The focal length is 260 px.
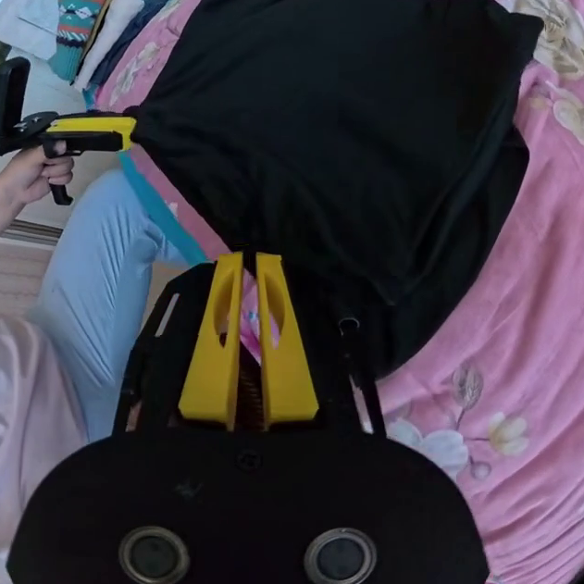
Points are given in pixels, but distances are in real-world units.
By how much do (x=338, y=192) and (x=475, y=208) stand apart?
105mm

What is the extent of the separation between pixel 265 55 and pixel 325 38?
0.073 m

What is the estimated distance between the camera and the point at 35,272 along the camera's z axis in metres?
1.072

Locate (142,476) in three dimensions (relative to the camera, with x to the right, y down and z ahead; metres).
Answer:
(-0.029, 0.040, 0.041)

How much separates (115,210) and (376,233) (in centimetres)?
46.7

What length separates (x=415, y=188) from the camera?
16.9 centimetres

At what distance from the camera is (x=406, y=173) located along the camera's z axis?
0.171 metres

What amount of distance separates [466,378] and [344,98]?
240 millimetres

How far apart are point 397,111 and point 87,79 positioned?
2.851ft

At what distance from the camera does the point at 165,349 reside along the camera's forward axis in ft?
0.236

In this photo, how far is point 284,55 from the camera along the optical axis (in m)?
0.202

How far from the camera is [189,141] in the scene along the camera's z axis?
24.8cm

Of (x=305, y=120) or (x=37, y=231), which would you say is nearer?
(x=305, y=120)

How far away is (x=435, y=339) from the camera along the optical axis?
17.3cm

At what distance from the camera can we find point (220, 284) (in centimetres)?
9.7

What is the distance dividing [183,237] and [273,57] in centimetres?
24.6

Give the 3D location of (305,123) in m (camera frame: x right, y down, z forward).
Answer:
(0.017, -0.148, 0.201)

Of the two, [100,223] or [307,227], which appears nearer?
[307,227]

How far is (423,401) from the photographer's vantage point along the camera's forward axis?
0.175 metres

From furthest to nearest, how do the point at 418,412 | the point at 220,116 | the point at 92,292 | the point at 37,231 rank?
the point at 37,231 → the point at 92,292 → the point at 220,116 → the point at 418,412

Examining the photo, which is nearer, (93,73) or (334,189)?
(334,189)

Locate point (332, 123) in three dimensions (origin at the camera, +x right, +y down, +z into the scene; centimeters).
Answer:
(3.9, -14.1, 19.1)

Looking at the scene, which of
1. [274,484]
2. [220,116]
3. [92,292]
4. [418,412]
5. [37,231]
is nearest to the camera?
[274,484]
